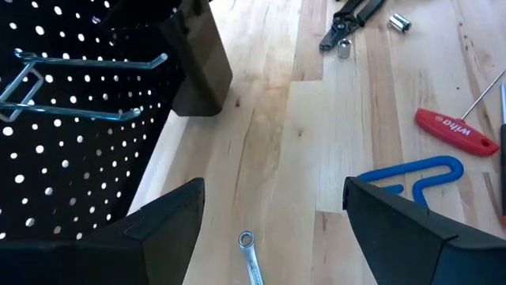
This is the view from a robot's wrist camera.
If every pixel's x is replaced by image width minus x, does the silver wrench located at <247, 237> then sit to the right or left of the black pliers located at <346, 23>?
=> right
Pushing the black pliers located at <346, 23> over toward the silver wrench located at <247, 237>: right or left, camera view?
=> left
